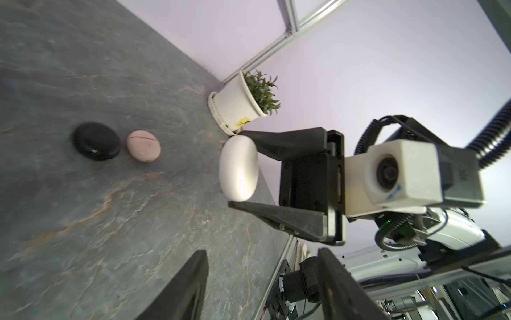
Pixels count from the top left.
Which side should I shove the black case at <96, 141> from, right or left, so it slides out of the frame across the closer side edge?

right

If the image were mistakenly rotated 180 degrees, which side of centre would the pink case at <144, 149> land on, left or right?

right

